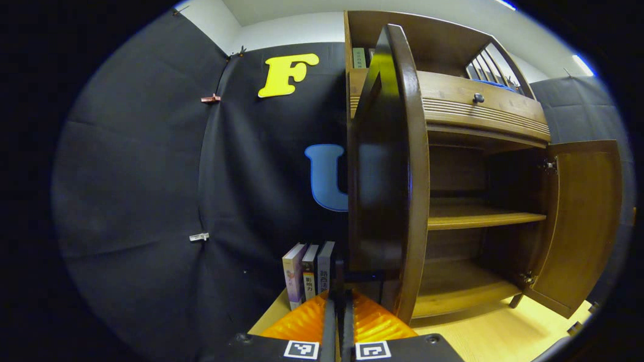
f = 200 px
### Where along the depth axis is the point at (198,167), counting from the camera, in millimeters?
768mm.

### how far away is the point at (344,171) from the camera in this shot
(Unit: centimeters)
79.1cm.

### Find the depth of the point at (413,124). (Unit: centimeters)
8.8cm.

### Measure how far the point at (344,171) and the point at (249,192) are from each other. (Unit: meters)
0.430m.

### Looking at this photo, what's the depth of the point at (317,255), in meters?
0.559m.

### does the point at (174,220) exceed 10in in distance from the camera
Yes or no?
Yes.

